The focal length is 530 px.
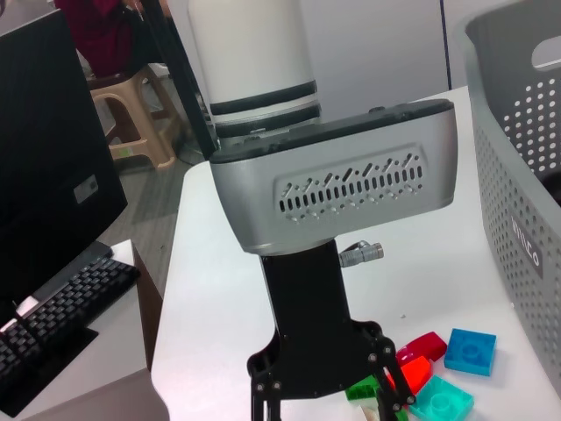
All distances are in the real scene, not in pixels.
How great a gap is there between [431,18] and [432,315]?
0.53m

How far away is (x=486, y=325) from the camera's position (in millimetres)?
413

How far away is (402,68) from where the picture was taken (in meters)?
0.84

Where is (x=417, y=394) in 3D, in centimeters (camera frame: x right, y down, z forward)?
(9.1, 12.5, 37.1)

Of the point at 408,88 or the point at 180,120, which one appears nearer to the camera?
the point at 408,88

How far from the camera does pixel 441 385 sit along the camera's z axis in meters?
0.37

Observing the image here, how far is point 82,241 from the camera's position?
35.23 inches

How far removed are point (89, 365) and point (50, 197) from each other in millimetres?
259

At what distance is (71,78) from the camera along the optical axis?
0.81 metres

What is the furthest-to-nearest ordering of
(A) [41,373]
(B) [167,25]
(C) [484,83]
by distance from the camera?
(B) [167,25] → (A) [41,373] → (C) [484,83]

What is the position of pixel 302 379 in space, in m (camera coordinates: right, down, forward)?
(0.008, 0.082, 0.264)

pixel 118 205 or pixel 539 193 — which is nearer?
pixel 539 193

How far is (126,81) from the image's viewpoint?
2351mm

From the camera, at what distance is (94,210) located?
2.963 ft

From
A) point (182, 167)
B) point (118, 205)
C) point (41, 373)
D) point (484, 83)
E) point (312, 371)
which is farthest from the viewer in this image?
point (182, 167)

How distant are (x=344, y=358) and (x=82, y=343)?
0.68 meters

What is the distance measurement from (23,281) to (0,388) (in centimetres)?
15.7

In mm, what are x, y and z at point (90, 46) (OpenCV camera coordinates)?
(-812, -696, 2234)

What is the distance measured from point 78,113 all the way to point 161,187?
1.56m

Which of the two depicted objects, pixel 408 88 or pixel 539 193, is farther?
pixel 408 88

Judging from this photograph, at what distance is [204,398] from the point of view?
17.09 inches

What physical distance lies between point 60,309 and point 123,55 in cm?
169.0

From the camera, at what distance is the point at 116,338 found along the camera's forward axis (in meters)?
0.84
